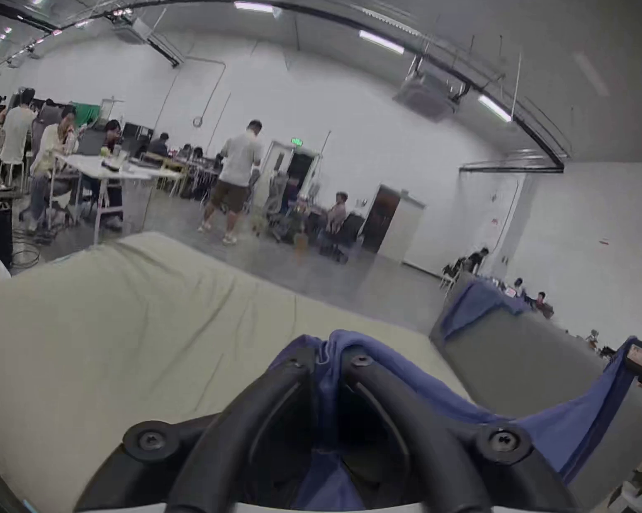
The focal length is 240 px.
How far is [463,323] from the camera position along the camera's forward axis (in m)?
1.131

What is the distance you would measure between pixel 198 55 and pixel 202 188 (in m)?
5.840

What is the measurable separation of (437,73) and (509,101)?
6.088 feet

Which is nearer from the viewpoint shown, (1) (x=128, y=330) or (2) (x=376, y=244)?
(1) (x=128, y=330)

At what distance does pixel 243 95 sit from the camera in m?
6.054

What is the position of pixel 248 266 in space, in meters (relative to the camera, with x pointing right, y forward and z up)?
(-0.868, 2.739, -0.122)

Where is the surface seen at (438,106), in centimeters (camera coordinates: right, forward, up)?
(203.3, 318.1, 255.2)

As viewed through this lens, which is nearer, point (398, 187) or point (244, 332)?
point (244, 332)

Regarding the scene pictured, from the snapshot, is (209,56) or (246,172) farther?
(209,56)

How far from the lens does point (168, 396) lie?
464 mm

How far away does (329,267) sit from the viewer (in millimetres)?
4118

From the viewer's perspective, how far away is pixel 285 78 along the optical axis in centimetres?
595.2

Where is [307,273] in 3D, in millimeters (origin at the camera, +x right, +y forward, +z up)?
(-199, 3371, -241)

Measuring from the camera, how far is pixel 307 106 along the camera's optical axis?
20.488ft

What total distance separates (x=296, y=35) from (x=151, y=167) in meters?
6.271

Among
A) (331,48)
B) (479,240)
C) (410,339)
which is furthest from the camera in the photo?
(479,240)

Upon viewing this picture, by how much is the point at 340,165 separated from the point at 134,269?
21.906 ft

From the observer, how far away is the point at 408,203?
7086 mm

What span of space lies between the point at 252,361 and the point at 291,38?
777.2 cm

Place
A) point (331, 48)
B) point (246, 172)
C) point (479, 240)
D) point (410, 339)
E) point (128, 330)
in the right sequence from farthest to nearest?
point (479, 240) → point (331, 48) → point (246, 172) → point (410, 339) → point (128, 330)

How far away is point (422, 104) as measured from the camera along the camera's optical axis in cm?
335.6

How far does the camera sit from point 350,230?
483.1cm

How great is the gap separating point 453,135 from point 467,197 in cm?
217.5
